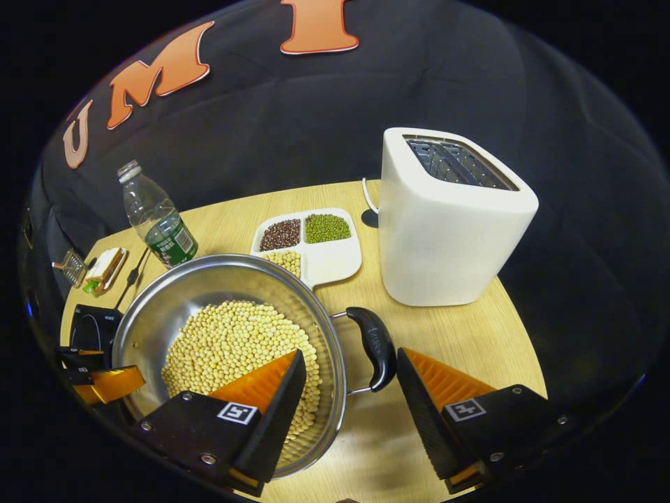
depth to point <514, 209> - 12 cm.
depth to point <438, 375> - 10 cm.
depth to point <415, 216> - 15 cm.
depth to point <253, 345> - 22 cm.
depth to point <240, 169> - 51 cm.
